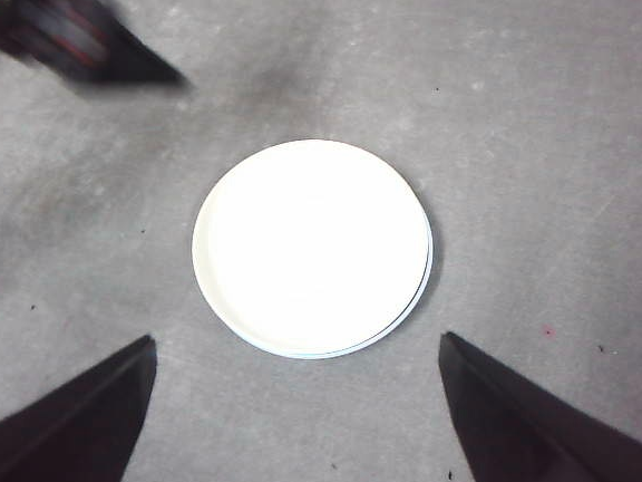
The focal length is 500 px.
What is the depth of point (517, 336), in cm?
39.6
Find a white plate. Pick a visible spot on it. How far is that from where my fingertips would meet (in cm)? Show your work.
Where the fingertips would meet: pixel (301, 350), depth ≈ 12.3 cm
White plate: pixel (311, 247), depth ≈ 46.0 cm
Forward = object depth - fingertip depth = 46.0 - 12.3 = 33.7 cm
Right of the fingertips ≈ 1.2 cm
Down from the fingertips ≈ -1.3 cm
Total distance = sqrt(forward^2 + right^2 + down^2) = sqrt(33.7^2 + 1.2^2 + (-1.3)^2) = 33.7 cm
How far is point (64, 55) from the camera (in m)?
0.309
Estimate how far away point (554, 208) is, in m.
0.447
